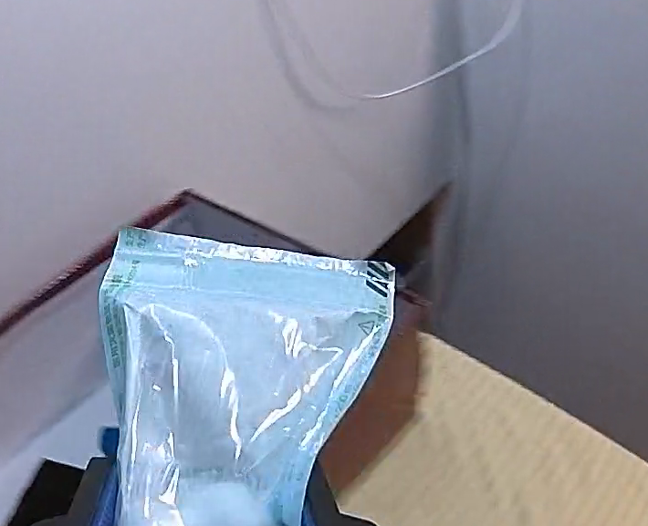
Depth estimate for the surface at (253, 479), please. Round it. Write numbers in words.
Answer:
Ten centimetres
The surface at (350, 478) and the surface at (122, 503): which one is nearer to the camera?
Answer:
The surface at (122, 503)
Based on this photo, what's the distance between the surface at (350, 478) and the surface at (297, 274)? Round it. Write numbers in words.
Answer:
Twenty centimetres
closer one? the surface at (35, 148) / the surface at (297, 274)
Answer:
The surface at (297, 274)
